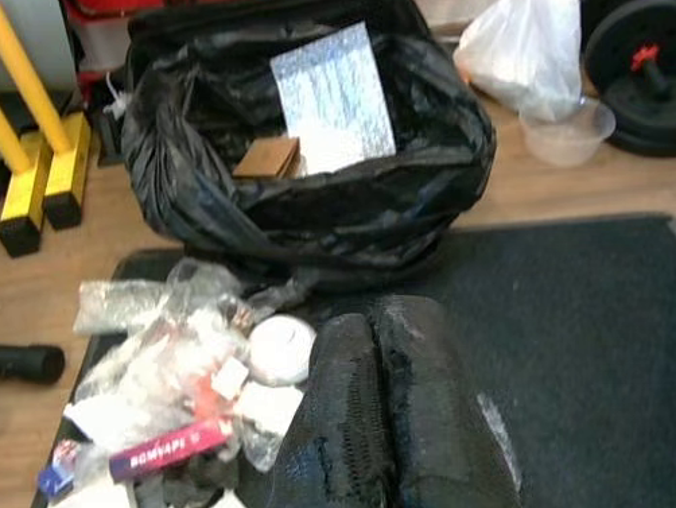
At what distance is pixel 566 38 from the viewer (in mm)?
1053

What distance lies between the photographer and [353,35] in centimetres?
83.6

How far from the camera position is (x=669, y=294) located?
0.799 m

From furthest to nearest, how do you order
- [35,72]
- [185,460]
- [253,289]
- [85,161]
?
1. [85,161]
2. [35,72]
3. [253,289]
4. [185,460]

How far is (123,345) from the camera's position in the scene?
0.768 m

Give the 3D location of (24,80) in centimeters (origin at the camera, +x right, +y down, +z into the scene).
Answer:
(-56.4, -31.4, 98.2)

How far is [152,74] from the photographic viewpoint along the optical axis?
2.797 feet

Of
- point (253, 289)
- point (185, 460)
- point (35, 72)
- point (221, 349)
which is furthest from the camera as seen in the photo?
point (35, 72)

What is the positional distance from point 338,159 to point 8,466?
0.609 metres

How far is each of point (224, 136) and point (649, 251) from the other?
2.329 ft

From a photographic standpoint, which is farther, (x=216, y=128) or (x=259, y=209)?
(x=216, y=128)

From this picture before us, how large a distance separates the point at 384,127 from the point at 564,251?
35.0cm

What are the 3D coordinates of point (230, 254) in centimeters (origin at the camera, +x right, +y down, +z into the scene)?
(-14.8, -0.1, 76.5)

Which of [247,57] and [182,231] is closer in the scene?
[182,231]

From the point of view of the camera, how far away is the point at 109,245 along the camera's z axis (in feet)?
3.254

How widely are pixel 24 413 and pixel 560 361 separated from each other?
2.418 ft

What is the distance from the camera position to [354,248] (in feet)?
2.603

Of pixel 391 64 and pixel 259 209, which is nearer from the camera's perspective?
pixel 259 209

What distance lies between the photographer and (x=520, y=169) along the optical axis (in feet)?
3.367

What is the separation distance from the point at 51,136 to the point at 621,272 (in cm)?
105.5

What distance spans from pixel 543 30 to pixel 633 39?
7.01 inches

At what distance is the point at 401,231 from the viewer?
2.593ft

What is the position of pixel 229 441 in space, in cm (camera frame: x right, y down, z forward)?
(-12.1, 21.0, 62.3)
